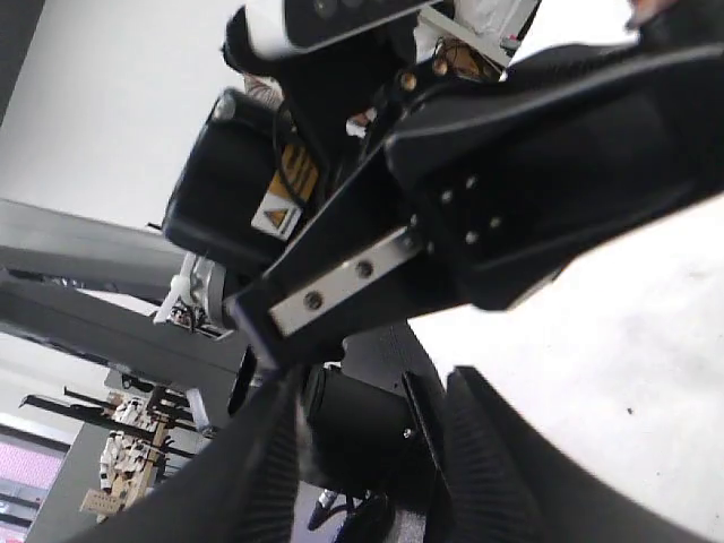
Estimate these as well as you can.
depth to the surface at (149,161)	143.5 inches
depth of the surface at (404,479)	17.2 inches
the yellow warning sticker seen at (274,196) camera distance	7.0 inches
